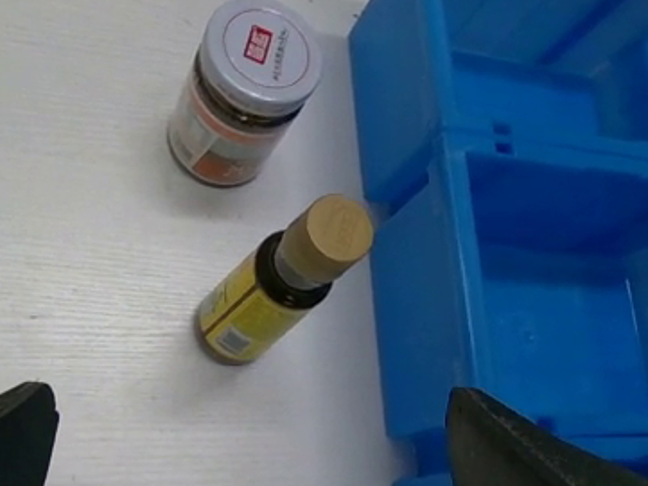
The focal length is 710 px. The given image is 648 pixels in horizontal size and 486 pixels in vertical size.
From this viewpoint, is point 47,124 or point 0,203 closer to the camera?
point 0,203

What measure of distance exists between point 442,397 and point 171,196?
0.628ft

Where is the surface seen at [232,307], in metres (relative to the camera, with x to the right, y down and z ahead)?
(-0.044, 0.031, 0.334)

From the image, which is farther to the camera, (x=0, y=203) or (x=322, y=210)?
(x=0, y=203)

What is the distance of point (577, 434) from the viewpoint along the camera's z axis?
0.329 m

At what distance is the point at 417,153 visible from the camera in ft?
1.337

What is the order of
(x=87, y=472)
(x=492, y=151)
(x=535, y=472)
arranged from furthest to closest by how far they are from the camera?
(x=492, y=151) > (x=87, y=472) > (x=535, y=472)

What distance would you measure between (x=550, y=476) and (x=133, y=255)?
328 mm

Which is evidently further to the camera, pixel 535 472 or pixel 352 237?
pixel 352 237

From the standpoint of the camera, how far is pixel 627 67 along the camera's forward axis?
554 millimetres

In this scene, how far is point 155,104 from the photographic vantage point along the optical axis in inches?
16.96

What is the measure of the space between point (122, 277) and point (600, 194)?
280 mm

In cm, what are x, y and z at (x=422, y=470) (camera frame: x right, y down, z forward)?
(5.7, 13.1, 40.0)

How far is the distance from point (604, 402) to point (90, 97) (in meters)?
0.384

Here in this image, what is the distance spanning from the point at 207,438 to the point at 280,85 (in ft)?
0.615

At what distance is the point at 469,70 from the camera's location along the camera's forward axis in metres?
0.541

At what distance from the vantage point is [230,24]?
13.97 inches

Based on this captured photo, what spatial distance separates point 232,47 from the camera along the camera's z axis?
1.151ft

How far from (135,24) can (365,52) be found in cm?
14.7

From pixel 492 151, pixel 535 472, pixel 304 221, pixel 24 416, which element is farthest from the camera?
pixel 492 151

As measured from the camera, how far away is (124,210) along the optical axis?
1.307 feet

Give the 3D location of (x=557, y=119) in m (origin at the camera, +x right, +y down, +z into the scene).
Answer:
(0.175, -0.092, 0.559)

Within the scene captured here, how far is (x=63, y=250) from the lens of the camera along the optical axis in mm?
376
